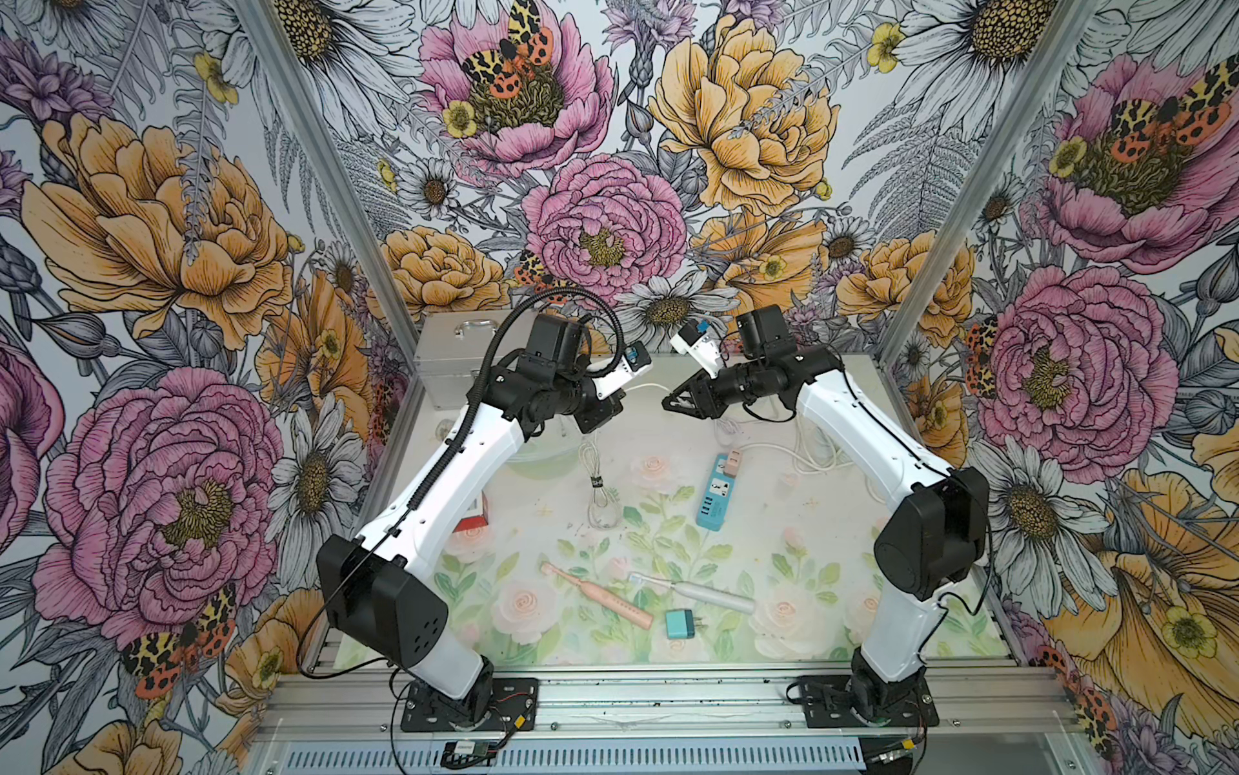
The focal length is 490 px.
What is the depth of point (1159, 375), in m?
0.628
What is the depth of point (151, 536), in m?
0.576
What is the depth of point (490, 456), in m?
0.511
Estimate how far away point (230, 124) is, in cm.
68.3
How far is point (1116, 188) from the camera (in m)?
0.677
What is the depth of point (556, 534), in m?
0.937
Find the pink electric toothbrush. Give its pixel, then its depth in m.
(632, 611), 0.826 m
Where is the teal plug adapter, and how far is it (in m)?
(680, 623), 0.813 m
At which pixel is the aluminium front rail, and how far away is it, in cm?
(611, 706), 77.0 cm
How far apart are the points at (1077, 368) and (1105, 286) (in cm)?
12.2
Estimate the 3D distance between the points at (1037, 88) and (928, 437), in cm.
67.3
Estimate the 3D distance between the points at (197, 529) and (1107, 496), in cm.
124.4
